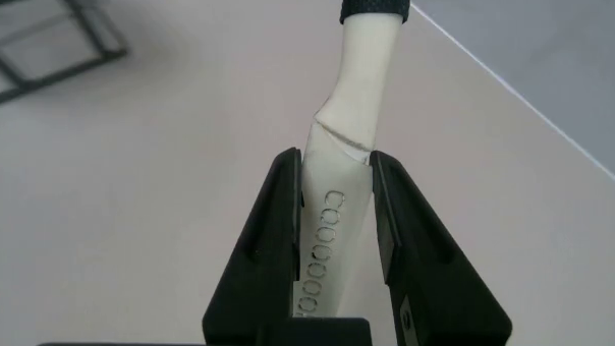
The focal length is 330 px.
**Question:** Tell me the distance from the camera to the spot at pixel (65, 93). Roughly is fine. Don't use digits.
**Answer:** Thirty-four centimetres.

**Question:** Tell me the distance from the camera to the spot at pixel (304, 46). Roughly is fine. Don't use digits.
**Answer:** Forty-seven centimetres.

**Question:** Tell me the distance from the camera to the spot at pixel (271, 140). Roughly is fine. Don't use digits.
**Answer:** Thirty-eight centimetres.

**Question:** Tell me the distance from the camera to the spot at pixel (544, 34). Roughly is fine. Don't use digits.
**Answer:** Forty-one centimetres.

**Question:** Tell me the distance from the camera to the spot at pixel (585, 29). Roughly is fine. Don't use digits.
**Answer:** Thirty-nine centimetres.

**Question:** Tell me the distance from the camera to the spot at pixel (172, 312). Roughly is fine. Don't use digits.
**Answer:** Twenty-eight centimetres.

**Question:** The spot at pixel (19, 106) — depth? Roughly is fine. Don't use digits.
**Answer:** Thirty-three centimetres.

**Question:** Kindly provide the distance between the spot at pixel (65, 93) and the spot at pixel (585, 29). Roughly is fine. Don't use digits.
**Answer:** Fifty-eight centimetres.

